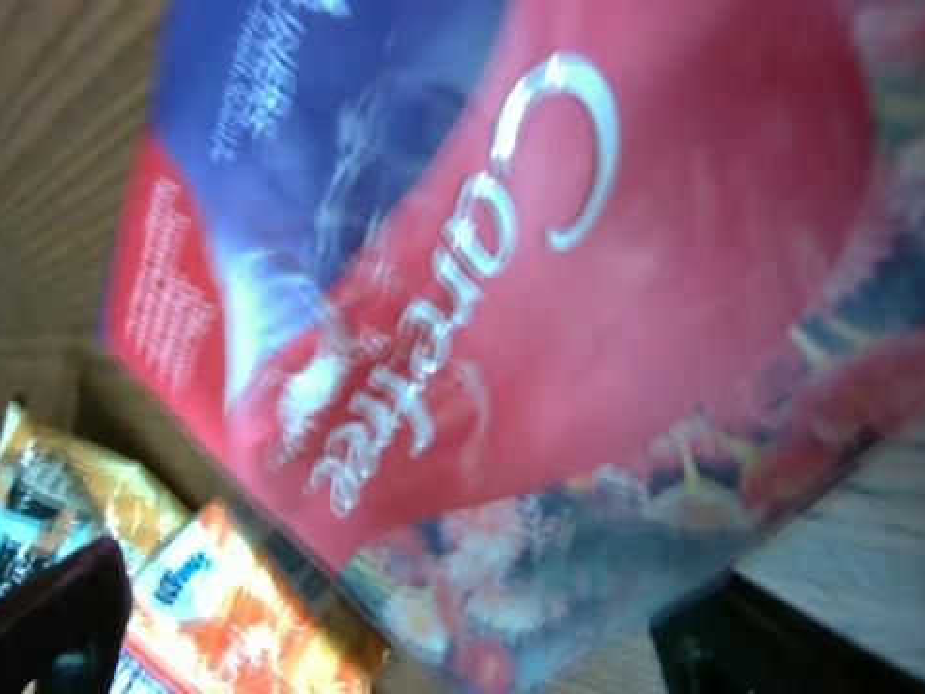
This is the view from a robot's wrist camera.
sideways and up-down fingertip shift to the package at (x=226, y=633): 5 cm to the left; 9 cm down
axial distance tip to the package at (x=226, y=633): 7 cm
